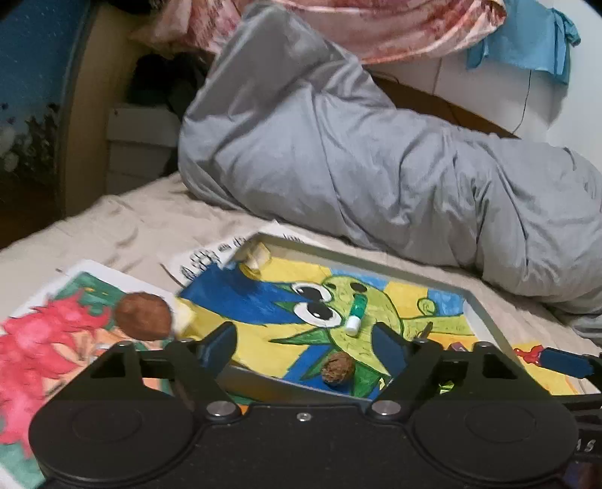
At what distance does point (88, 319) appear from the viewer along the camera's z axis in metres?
0.199

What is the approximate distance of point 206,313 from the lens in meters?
0.219

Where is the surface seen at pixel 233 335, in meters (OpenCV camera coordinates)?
(-0.035, 0.037, 0.132)

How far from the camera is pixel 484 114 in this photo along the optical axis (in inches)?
40.15

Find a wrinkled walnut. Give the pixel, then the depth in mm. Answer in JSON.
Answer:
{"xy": [338, 369], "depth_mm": 223}

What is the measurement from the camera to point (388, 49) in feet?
2.803

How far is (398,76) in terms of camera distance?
102.3 cm

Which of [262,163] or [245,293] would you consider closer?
[245,293]

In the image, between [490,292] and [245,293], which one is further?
[490,292]

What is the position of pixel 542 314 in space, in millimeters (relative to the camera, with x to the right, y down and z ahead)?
(542, 125, 460)

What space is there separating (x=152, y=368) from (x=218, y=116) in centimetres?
63.6

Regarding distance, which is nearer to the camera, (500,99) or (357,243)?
(357,243)

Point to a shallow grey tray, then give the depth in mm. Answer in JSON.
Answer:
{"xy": [480, 314], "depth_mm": 353}

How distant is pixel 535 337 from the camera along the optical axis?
1.192ft

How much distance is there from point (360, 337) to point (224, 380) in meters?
0.159

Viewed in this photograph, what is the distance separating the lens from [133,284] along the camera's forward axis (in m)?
0.266

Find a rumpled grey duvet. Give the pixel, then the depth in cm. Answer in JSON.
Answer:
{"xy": [376, 169], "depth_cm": 54.0}

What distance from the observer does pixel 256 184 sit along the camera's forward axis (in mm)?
552

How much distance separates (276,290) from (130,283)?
174 mm

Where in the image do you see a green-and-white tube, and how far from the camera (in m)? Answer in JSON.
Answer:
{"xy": [356, 316], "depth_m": 0.300}

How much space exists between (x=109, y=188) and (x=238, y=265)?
97.2cm

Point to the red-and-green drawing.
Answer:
(45, 339)
